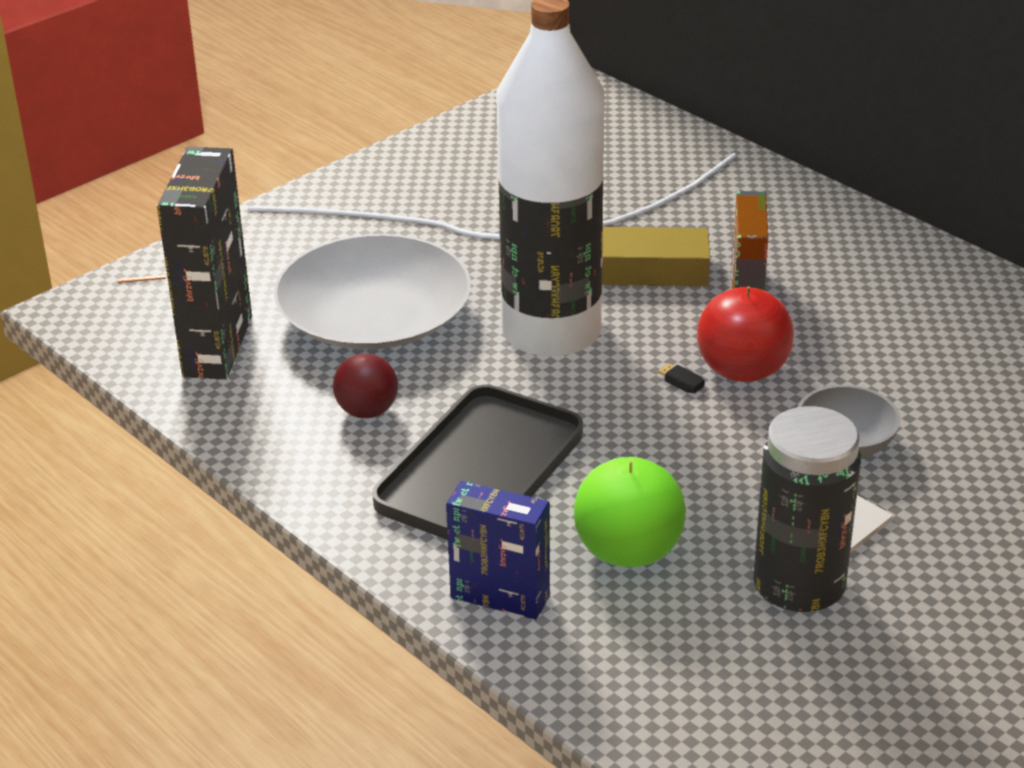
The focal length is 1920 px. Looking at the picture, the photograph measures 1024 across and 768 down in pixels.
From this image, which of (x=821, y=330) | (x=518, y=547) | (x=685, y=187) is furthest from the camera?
(x=685, y=187)

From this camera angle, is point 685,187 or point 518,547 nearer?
point 518,547

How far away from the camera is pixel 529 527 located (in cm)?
134.9

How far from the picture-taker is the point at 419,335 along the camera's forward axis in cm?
164.1

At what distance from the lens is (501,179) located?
159.4 cm

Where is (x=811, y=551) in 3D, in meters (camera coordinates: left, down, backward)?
(-0.212, 0.119, -1.360)

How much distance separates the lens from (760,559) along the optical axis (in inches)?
54.90

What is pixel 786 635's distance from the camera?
4.540 feet

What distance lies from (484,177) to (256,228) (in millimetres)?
236

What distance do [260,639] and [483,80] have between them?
169.6cm

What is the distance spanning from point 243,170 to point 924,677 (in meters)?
2.61

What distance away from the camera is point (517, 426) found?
158.2 cm

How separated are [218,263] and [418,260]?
227 millimetres

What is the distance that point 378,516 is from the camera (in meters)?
1.50

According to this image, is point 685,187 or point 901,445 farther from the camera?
point 685,187

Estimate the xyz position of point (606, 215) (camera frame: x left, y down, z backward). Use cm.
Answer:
(-9.1, -16.3, -185.2)

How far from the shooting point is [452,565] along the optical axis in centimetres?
139.9

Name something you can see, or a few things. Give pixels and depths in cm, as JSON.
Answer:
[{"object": "jar", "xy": [806, 508], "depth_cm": 133.7}]
